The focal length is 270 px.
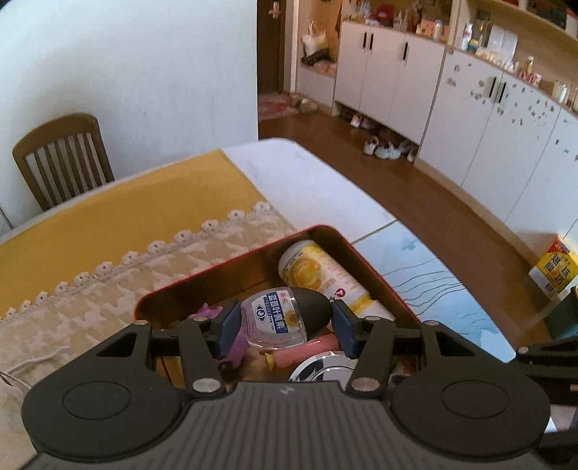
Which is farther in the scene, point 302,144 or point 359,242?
point 302,144

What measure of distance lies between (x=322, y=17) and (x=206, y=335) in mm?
3054

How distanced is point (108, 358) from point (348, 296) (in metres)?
0.168

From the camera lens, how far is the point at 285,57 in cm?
240.1

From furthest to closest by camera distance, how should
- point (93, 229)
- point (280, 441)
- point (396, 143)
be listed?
1. point (396, 143)
2. point (93, 229)
3. point (280, 441)

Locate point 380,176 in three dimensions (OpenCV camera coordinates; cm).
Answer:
(64.0, -43.4, 172.5)

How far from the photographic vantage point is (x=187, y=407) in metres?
0.050

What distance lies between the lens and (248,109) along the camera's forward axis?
1116 millimetres

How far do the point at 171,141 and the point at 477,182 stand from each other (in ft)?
5.826

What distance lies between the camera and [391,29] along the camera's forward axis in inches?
55.58

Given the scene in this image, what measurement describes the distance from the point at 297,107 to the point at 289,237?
2572 mm

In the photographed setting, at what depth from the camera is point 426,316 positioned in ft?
0.799

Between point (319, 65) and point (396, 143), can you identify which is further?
point (319, 65)

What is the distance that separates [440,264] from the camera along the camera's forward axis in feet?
0.952

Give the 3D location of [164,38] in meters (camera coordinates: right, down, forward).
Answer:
(-0.440, -0.731, 0.697)

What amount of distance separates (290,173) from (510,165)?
1571 mm

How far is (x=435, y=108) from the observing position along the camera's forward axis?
1.454 metres

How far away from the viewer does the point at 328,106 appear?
237.3cm

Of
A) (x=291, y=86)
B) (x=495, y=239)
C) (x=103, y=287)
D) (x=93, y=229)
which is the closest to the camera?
(x=103, y=287)

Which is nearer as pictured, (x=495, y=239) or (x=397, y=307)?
(x=397, y=307)

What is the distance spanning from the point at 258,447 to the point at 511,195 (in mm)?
1851

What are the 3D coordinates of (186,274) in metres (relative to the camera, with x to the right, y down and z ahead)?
(-0.103, 0.035, 0.266)

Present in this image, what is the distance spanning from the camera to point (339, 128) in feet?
7.256
